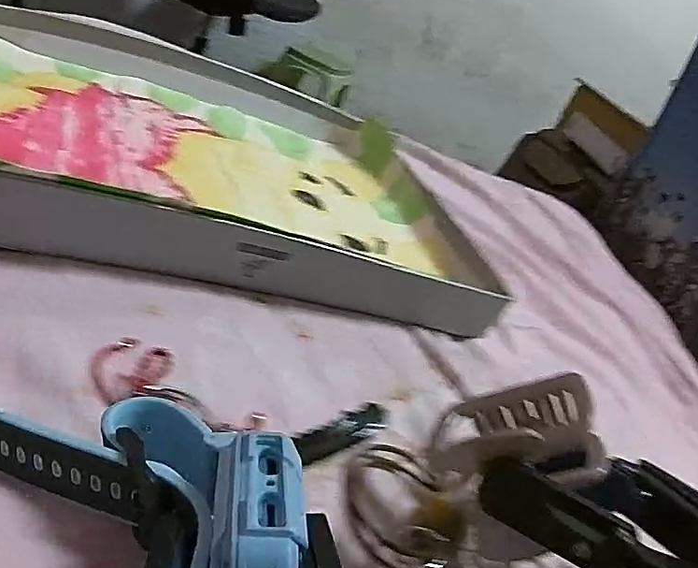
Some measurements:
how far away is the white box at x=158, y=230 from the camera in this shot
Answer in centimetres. 21.8 centimetres
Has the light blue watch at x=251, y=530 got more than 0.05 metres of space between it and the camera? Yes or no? yes
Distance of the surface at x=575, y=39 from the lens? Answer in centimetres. 250.6 centimetres
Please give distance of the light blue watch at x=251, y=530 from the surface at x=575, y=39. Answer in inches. 116.6 inches
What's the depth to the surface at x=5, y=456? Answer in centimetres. 12.0 centimetres
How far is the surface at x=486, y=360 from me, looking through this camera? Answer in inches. 13.8 inches
